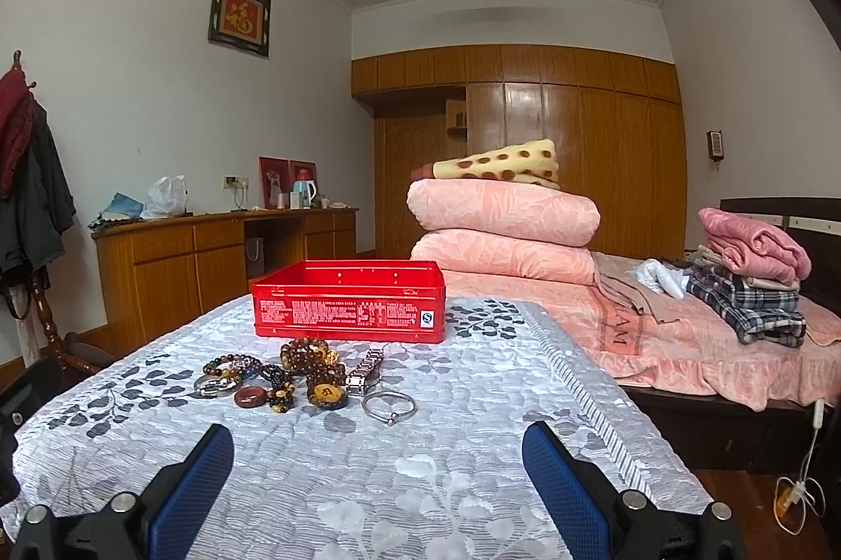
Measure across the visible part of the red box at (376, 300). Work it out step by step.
True size ≈ 23.5 cm
Endpoints: (253, 300), (444, 301)
Size in the image = √((444 − 253)² + (301 − 300)²) = 191 px
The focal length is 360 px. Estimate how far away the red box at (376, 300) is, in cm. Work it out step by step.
Distance = focal length × true size / size in the image = 360 × 23.5 / 191 = 44.3 cm
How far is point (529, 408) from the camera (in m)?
0.278
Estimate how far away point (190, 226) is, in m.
1.623
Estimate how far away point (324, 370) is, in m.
0.334
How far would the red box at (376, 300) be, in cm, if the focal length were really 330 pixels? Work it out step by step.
Distance = focal length × true size / size in the image = 330 × 23.5 / 191 = 40.6 cm
